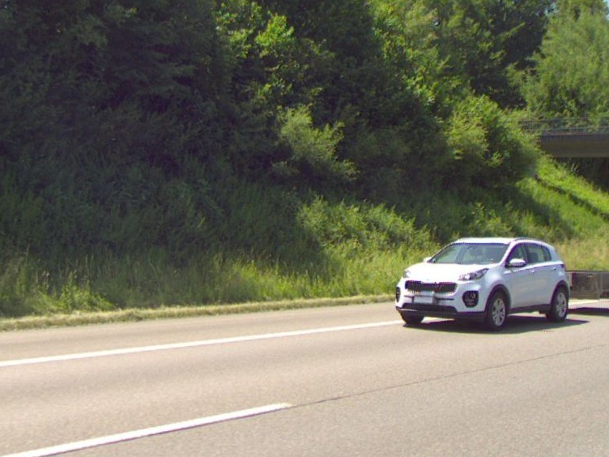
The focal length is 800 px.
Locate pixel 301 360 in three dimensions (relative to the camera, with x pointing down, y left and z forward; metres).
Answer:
(1.63, 0.06, 10.42)

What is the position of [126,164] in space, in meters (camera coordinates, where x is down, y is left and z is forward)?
(-1.95, 5.59, 24.83)

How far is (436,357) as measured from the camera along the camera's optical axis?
36.6 ft

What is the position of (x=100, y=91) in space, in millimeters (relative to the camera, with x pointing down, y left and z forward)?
(-4051, 6253, 24126)

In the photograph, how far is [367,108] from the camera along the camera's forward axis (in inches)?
1473

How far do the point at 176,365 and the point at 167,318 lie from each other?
241 inches

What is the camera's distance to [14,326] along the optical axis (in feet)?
43.7

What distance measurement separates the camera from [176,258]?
22.5m

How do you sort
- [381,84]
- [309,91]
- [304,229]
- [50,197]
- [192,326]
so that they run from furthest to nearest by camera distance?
[381,84] > [309,91] > [304,229] > [50,197] > [192,326]

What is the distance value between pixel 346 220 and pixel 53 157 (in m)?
11.1

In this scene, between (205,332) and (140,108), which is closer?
(205,332)

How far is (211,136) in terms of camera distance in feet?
95.0

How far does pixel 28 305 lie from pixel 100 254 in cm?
446

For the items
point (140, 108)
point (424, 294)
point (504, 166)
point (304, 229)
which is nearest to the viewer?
point (424, 294)

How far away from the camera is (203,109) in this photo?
2844cm

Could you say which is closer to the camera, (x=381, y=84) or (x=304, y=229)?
(x=304, y=229)

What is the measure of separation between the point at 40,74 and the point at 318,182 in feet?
46.0

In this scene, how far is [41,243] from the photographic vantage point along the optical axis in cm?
1952

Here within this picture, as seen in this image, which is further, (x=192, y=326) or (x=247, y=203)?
(x=247, y=203)

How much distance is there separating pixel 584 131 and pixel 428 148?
20.3 meters

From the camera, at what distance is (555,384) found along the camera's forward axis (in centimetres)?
932

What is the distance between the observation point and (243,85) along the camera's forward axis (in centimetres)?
3178

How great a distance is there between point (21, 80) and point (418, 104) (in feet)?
70.4
